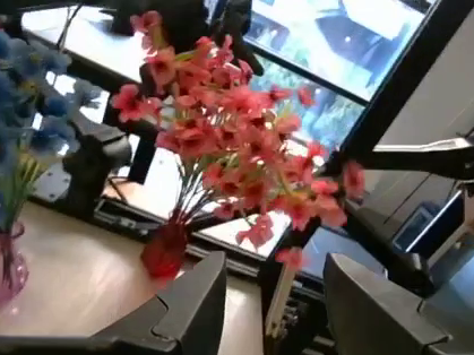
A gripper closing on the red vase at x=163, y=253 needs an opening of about 0.063 m.
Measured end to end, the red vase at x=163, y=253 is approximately 0.099 m.
